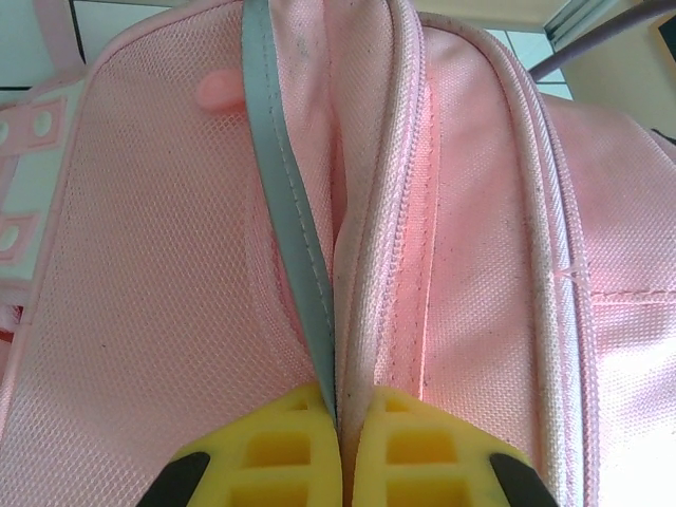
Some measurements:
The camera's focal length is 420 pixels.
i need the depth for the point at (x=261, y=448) It's 70 mm away.
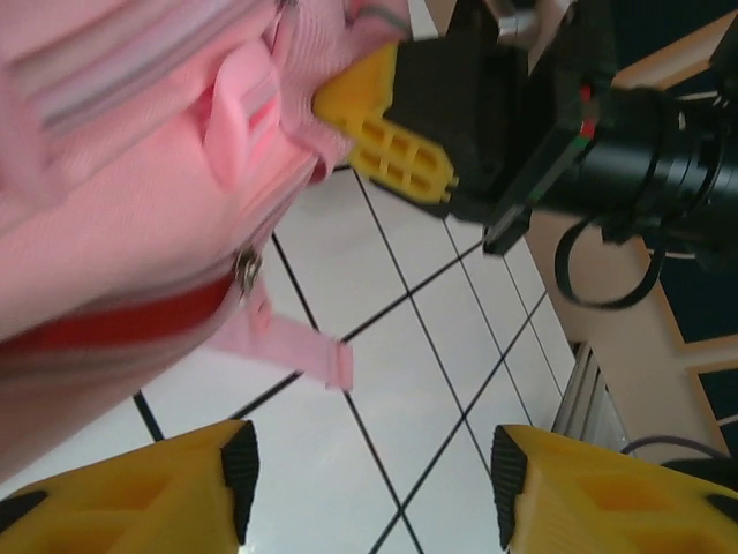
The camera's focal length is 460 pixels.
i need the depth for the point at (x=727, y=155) It's 173 mm away.
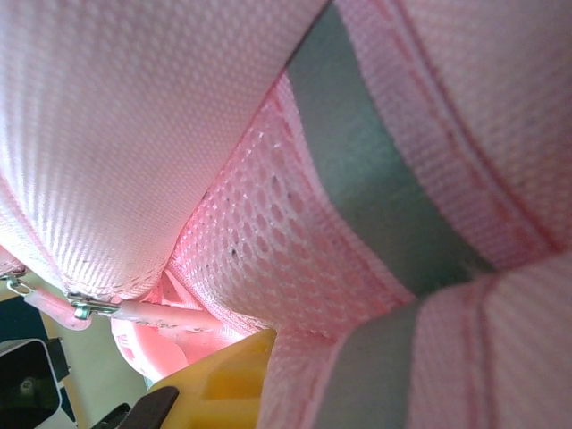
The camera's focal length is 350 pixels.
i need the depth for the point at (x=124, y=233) It's 92 mm away.
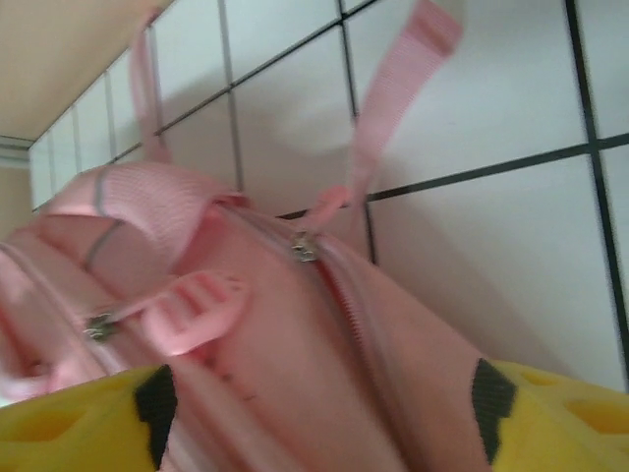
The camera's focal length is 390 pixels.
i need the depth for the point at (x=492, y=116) It's 163 mm away.
